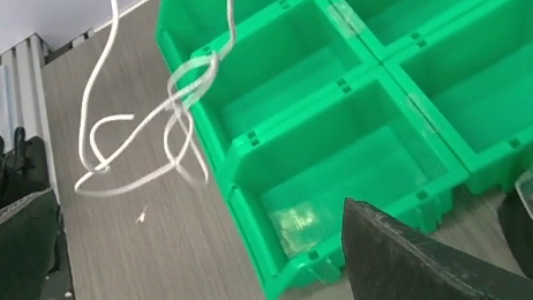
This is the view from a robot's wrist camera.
(1) Could you estimate how far the green bin tray seen at x=358, y=149 is from the fingertips of the gripper?
Solution: 35.5 centimetres.
